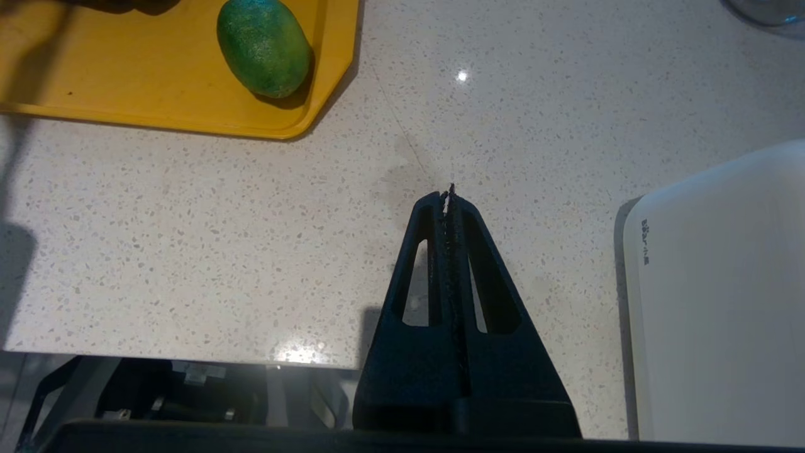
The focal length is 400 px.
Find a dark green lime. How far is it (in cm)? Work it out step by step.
Pixel: (264, 45)
Edge pixels: (227, 63), (300, 27)
Apparent span = √((300 - 227)² + (63 - 27)²) = 81 px
True span ≈ 5.9 cm
Depth = focal length · true span / apparent span = 400 · 5.9 / 81 = 29.1 cm
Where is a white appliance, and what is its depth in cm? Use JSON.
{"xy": [717, 296], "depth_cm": 22.8}
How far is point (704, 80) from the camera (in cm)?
38.9
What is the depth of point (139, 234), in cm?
29.1
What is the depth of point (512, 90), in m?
0.357
